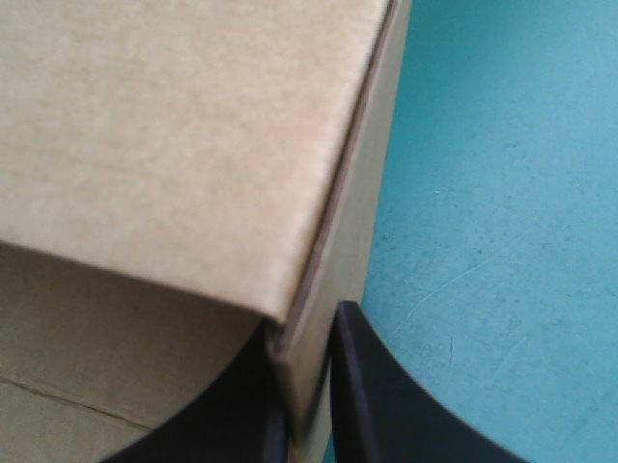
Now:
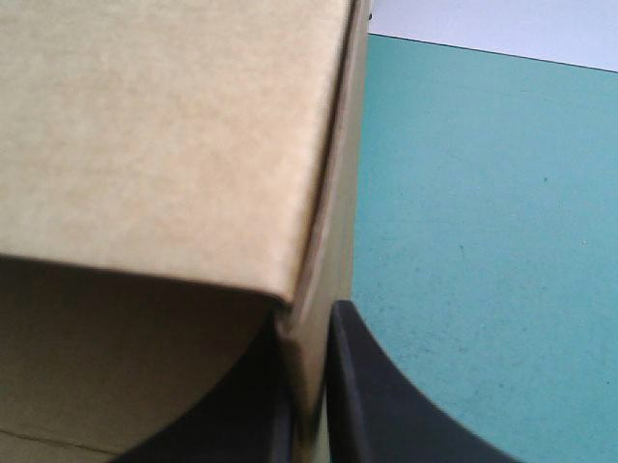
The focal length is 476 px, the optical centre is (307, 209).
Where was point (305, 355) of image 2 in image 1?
on the gripper
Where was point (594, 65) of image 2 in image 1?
out of view
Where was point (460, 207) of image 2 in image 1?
out of view
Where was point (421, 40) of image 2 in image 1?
out of view
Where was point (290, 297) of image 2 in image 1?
moved
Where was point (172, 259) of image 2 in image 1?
moved
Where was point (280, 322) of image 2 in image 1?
on the gripper
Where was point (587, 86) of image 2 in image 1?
out of view
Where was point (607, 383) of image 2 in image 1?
out of view
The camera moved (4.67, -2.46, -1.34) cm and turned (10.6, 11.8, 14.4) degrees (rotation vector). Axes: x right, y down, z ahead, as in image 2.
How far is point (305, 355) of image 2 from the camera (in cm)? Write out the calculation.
Same point in image 1: it moves with the camera, so can't triangulate
Depth by eye ~ 7.8 cm
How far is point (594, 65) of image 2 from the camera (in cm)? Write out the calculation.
Same point in image 1: out of view, so can't triangulate
Depth by eye ~ 42.7 cm
